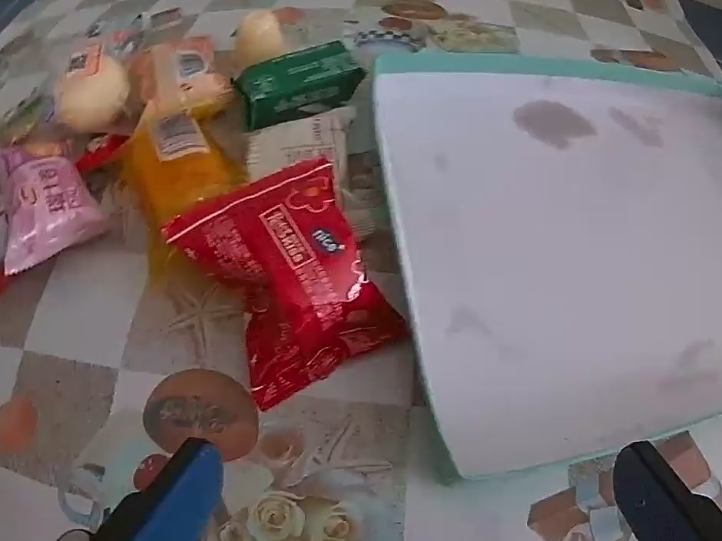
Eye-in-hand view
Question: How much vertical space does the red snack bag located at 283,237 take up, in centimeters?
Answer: 4.4 cm

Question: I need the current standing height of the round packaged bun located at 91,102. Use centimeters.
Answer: 4.3 cm

